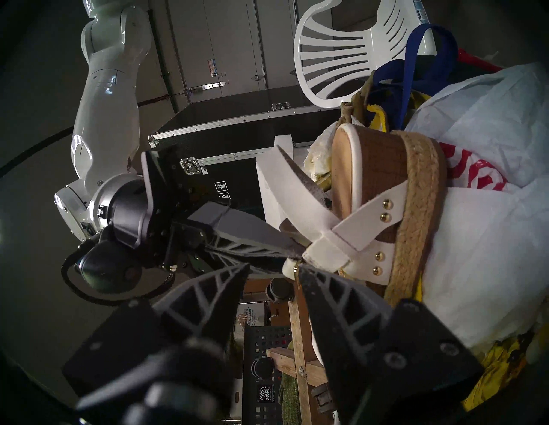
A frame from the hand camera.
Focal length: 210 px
1. What is the depth value of the spot at (160, 90)?
A) 254cm
B) 142cm
A)
2. What is the depth value of the spot at (252, 112)?
A) 311cm
B) 157cm
C) 112cm
D) 221cm
C)
3. What is the depth value of the spot at (357, 306)?
A) 2cm
B) 1cm
C) 4cm
D) 8cm
D)
4. What is the depth value of the spot at (445, 101)?
A) 6cm
B) 3cm
C) 1cm
D) 13cm
D)
5. What is the depth value of the spot at (328, 336)?
A) 4cm
B) 2cm
C) 3cm
D) 7cm
D)
6. What is the depth value of the spot at (232, 60)?
A) 250cm
B) 371cm
C) 169cm
D) 114cm
A)
